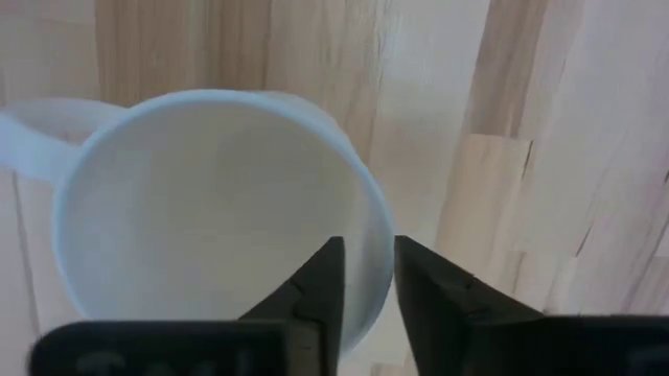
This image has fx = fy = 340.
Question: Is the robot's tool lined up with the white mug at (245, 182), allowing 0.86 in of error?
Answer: no

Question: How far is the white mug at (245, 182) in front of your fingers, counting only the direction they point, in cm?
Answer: 5.2

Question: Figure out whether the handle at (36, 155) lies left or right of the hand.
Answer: left

